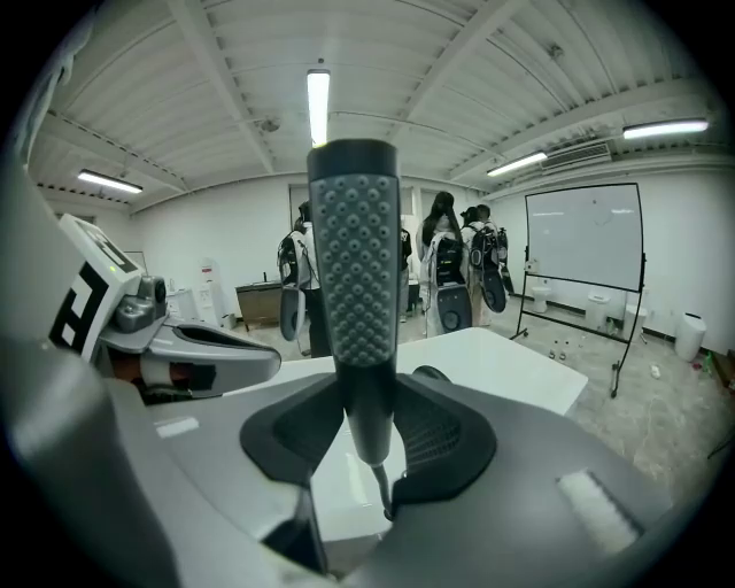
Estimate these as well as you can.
[request] Give me the depth of the point at (380, 163).
[reply] 0.05m
[request] Tell me if the point at (249, 207) is nearer to the camera than 1m. Answer yes or no.
[reply] No
[request] camera to the point at (428, 281) distance pls
[reply] 1.32m
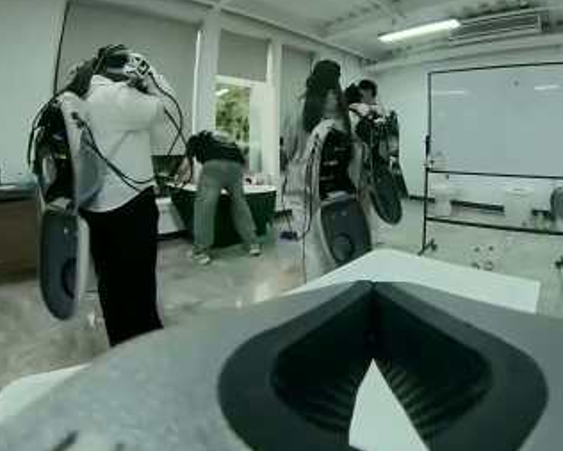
[request] Give me the depth of the point at (369, 0).
[reply] 2.31m
[request] Tell me if the point at (553, 252) is nearer to the camera than 3m. Answer yes or no.
[reply] Yes
[request] camera to the point at (419, 45) distance pls
[reply] 3.14m
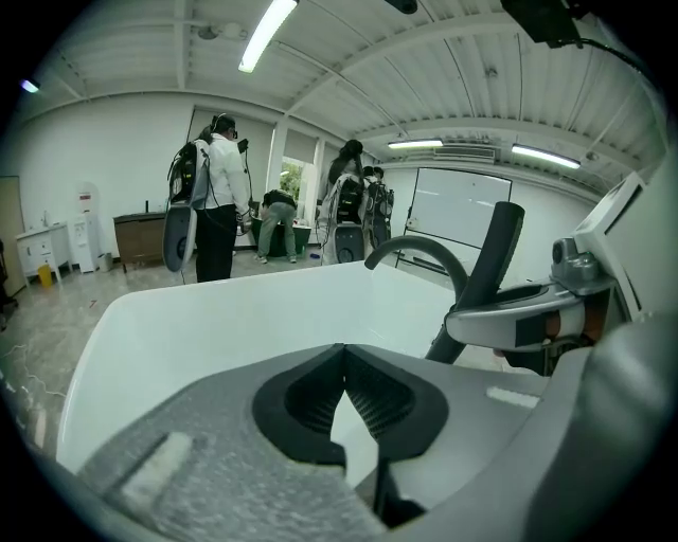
[request] Give me the depth of the point at (279, 127).
[reply] 2.26m
[request] Tell me if the point at (269, 183) is nearer to the camera than 2m. Answer yes or no.
[reply] No
[request] camera to the point at (462, 295) distance pls
[reply] 0.12m
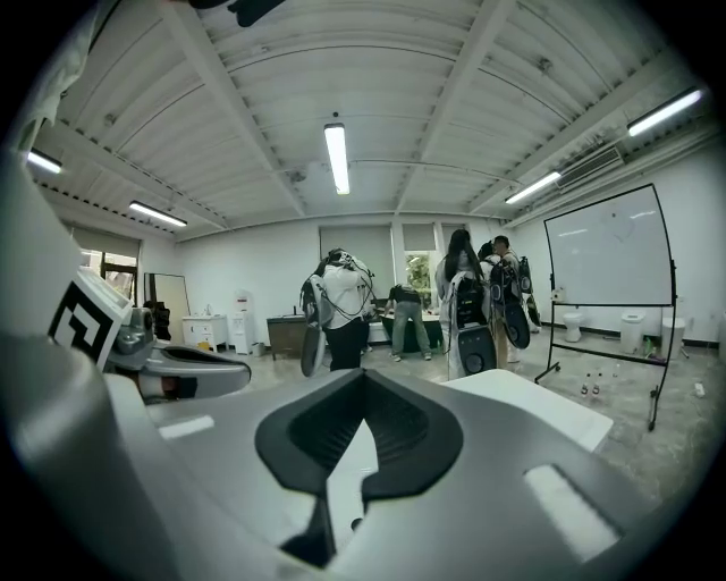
[request] Give me the depth of the point at (365, 249).
[reply] 3.41m
[request] Tell me if the point at (371, 192) is nearer to the camera than 1.7m. Answer yes or no.
[reply] No
[request] camera to the point at (295, 377) distance pls
[reply] 2.07m
